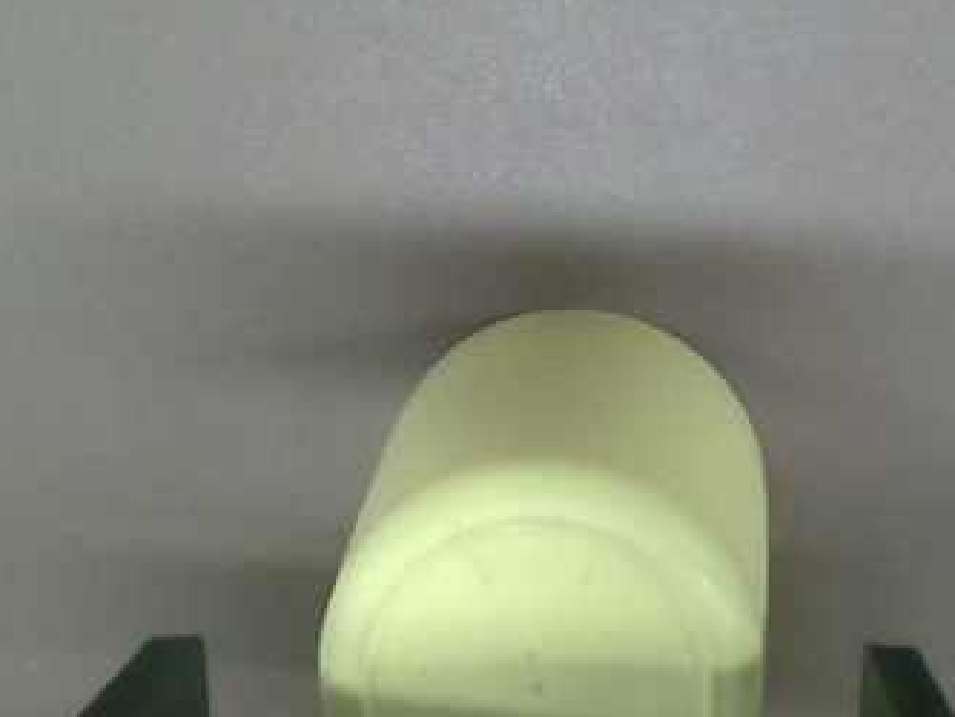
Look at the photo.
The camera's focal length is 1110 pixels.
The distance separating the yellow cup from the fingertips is 3.5 cm.
